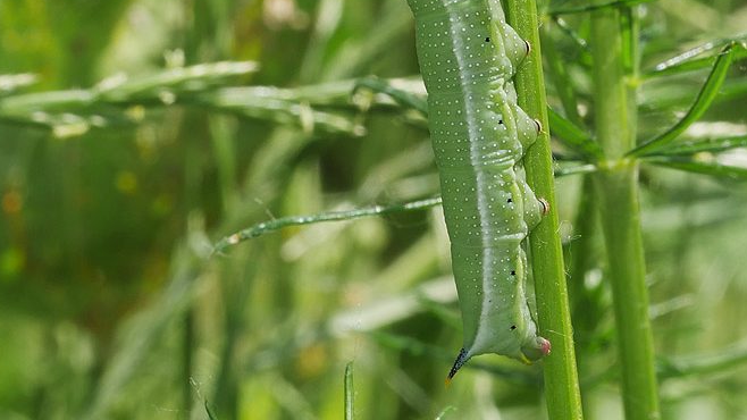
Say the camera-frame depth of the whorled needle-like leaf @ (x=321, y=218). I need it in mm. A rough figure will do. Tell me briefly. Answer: 104 mm.
